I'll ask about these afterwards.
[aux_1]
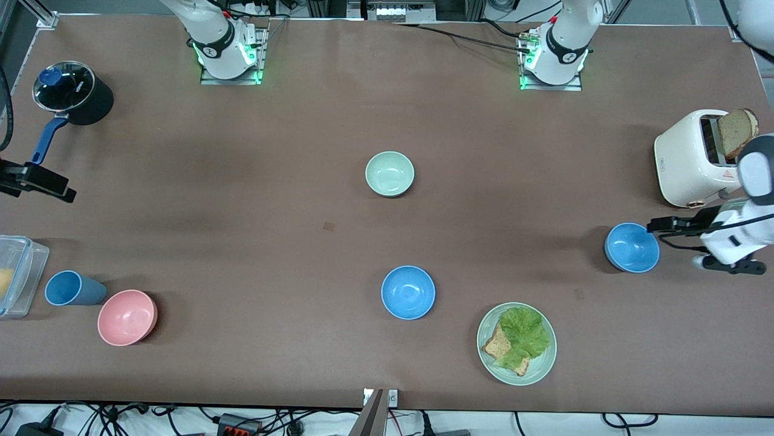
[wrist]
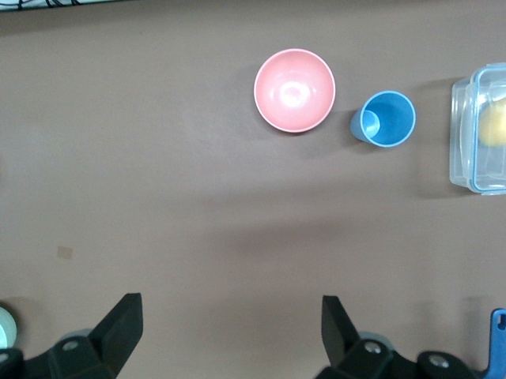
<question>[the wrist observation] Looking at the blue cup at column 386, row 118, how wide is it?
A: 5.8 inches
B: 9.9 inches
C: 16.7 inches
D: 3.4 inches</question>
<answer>D</answer>
